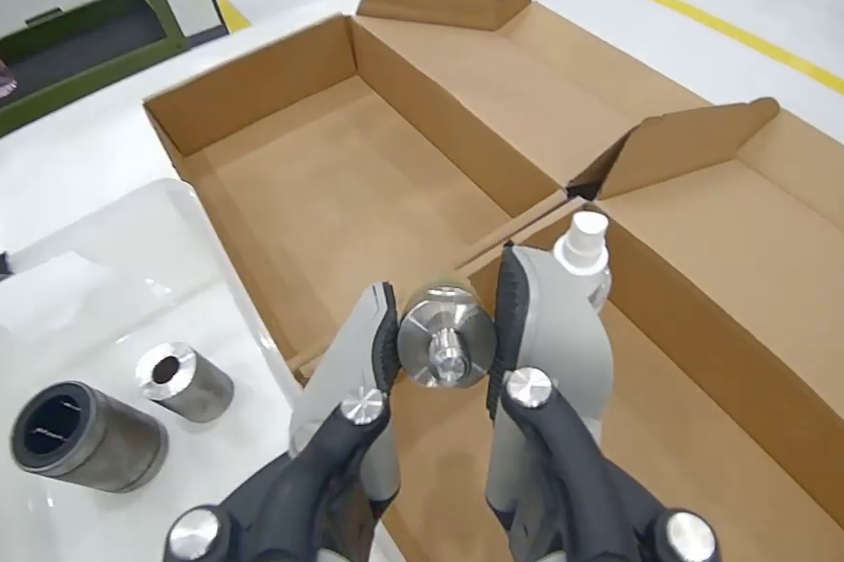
Report the point-to-point distance between the dark cylinder seen at (85, 437) and the white plastic bottle seen at (586, 255).
(A) 27.7 centimetres
(B) 59.1 centimetres
A
From end to end, how long is the grey metal cylinder seen at (186, 381)?
(A) 57.4 centimetres
(B) 12.8 centimetres
(C) 27.1 centimetres
(D) 6.1 centimetres
D
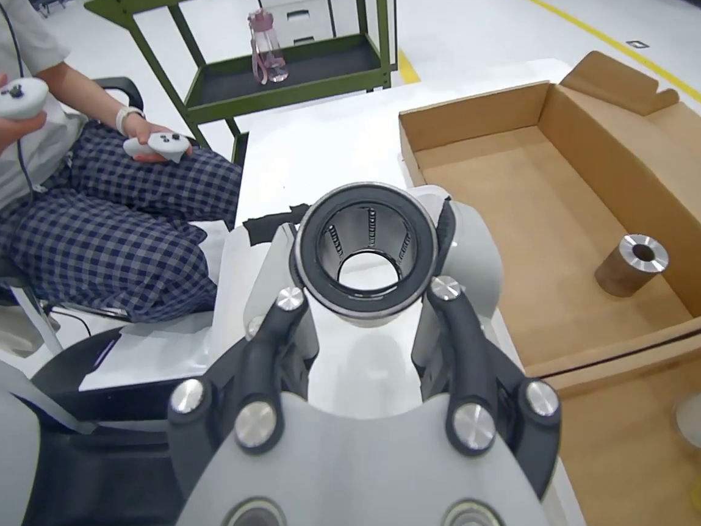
From end to end, how long is the short metal bushing seen at (632, 264)?
(A) 6.2 centimetres
(B) 9.6 centimetres
A
